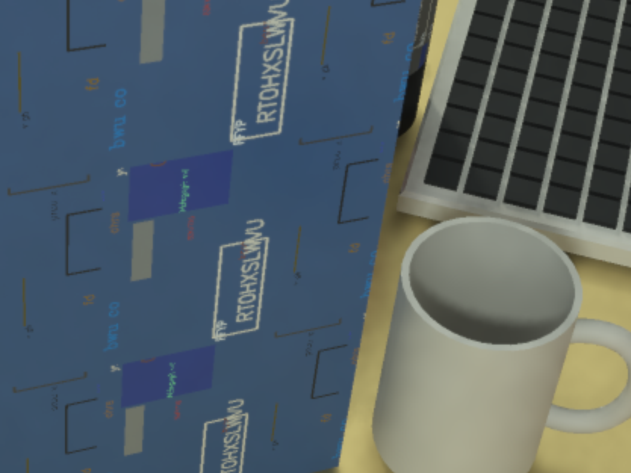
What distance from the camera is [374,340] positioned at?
0.814m

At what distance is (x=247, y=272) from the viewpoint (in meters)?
0.655

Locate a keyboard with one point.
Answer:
(580, 38)

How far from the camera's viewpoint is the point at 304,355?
2.299 ft

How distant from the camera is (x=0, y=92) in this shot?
1.826 ft

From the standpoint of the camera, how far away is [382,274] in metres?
0.842

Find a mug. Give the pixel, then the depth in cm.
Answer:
(484, 393), 70.8 cm

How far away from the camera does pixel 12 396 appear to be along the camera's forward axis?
2.159 ft

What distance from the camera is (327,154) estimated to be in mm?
626

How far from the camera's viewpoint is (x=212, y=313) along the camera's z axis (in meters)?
0.664
